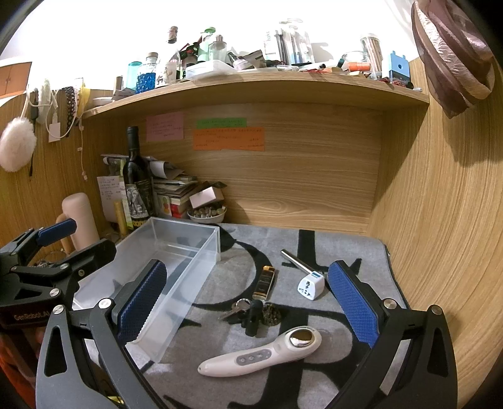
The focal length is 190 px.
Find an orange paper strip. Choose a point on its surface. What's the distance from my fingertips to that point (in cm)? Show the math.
Where the fingertips would meet: at (248, 262), depth: about 12.9 cm
Orange paper strip: at (250, 138), depth: about 49.1 cm
Forward = object depth - fingertip depth = 49.1 - 12.9 = 36.2 cm
Right of the fingertips: about 0.9 cm
Down from the fingertips: about -22.2 cm
Straight-line distance = sqrt(forward^2 + right^2 + down^2) = sqrt(36.2^2 + 0.9^2 + (-22.2)^2) = 42.5 cm
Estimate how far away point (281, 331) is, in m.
0.23
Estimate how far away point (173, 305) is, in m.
0.21
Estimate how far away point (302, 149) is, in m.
0.47
